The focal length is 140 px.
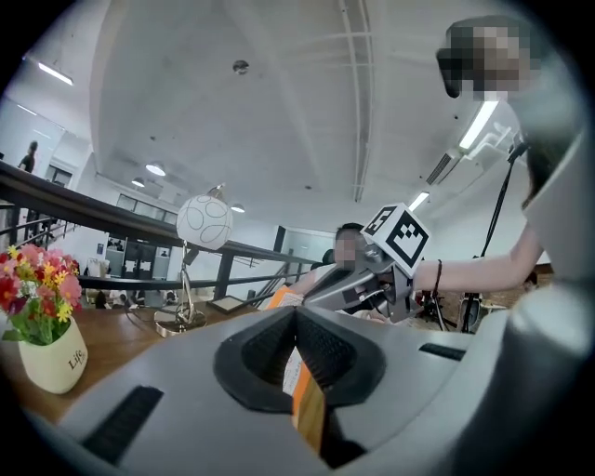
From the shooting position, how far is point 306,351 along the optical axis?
3.47 inches

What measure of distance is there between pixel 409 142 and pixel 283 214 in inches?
189.70

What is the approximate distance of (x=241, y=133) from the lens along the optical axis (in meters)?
2.628

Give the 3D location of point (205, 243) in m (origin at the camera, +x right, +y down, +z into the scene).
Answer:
(-0.186, 0.010, 0.261)

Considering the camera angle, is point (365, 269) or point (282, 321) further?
point (365, 269)

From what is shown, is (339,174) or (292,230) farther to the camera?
(292,230)

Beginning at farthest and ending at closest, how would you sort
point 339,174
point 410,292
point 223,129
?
1. point 339,174
2. point 223,129
3. point 410,292

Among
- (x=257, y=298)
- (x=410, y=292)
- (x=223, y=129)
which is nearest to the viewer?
(x=410, y=292)

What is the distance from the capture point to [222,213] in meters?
0.279

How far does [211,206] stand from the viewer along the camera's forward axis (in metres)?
0.259

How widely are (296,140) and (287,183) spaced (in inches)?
64.40

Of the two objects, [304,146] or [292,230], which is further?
[292,230]

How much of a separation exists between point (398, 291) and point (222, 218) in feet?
1.076

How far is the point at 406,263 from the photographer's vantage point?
0.450 ft

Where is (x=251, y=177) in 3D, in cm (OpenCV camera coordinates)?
(-143.6, -197.0, 419.1)

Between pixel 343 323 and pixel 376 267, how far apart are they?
107mm

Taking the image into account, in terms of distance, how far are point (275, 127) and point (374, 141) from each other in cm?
196.6

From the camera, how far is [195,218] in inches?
9.42

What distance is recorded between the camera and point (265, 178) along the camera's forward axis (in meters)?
4.136

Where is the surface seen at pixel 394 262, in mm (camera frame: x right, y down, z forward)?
(112, 28, 140)

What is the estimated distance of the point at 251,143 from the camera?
2905 millimetres

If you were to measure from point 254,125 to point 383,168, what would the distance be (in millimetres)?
3066

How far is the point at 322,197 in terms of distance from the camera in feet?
15.257
